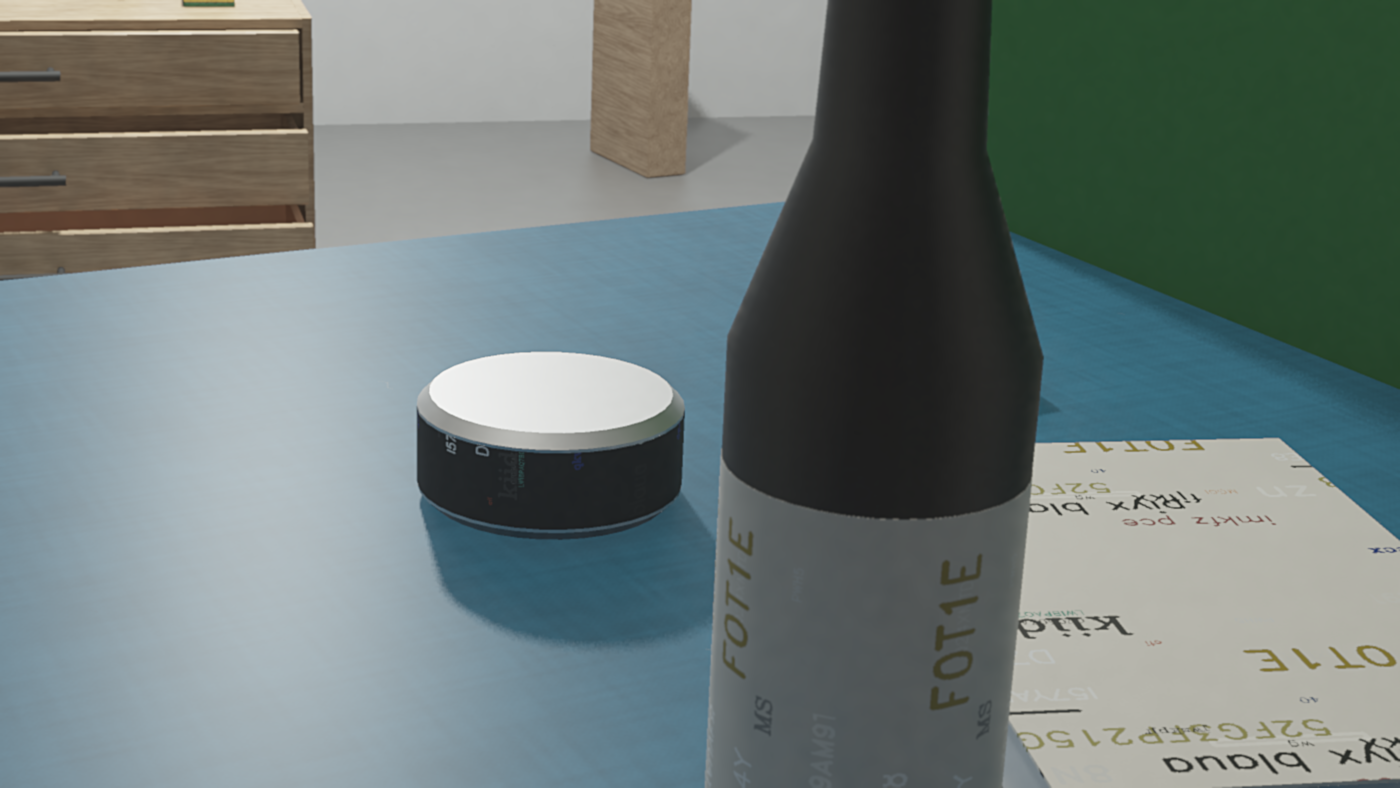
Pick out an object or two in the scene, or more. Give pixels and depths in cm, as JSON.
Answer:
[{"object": "can", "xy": [550, 445], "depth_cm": 65.4}]

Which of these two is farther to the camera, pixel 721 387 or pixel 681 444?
pixel 721 387

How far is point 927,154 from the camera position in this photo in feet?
1.26

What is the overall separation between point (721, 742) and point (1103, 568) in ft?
0.70

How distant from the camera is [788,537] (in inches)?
15.72

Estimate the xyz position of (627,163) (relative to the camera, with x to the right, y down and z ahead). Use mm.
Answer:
(-127, -404, 3824)

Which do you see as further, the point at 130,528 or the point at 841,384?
the point at 130,528

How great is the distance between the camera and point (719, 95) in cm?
426.3

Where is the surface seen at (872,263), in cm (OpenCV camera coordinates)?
(3.1, -2.3, 38.5)

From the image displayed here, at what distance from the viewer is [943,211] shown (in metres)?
0.39

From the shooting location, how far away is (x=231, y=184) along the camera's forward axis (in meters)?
2.34

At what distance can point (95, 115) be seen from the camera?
7.749 ft

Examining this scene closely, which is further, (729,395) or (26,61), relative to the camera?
(26,61)

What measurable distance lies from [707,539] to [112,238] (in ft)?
5.70

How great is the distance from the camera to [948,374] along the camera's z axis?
386 millimetres

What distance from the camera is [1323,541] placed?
63.6 cm

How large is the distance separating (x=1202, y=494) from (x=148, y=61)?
1.88 metres

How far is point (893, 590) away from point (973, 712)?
0.111 feet
